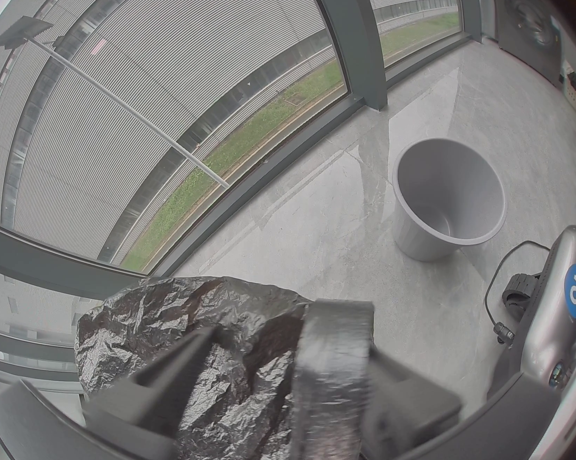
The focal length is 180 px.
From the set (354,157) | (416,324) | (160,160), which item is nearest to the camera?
(416,324)

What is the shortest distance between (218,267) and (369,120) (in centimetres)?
82.6

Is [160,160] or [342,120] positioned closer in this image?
[160,160]

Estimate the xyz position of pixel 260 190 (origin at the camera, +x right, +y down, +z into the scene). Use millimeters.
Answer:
(-108, -158, 702)

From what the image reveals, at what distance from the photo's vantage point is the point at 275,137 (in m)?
0.666

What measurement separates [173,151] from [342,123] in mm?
639

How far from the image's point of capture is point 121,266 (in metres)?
0.602

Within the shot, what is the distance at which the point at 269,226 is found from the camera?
2.058 feet

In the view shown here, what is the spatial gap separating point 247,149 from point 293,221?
1.069ft

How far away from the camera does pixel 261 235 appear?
626 millimetres

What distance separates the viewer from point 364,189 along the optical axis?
544 millimetres

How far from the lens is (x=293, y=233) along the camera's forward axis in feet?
1.914

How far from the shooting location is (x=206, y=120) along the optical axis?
0.484 m

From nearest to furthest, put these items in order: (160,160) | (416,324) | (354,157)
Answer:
1. (416,324)
2. (160,160)
3. (354,157)

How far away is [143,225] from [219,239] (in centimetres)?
31.6

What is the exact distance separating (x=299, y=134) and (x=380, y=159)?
1.051 ft

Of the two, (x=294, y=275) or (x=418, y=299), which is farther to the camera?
(x=294, y=275)

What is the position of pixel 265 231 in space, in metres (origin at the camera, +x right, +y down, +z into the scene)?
(-0.079, 0.004, 0.627)

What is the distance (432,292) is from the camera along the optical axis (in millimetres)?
383

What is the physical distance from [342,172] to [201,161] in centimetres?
48.9

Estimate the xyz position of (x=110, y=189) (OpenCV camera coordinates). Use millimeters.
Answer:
(-563, -139, 411)

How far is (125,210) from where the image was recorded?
0.487m
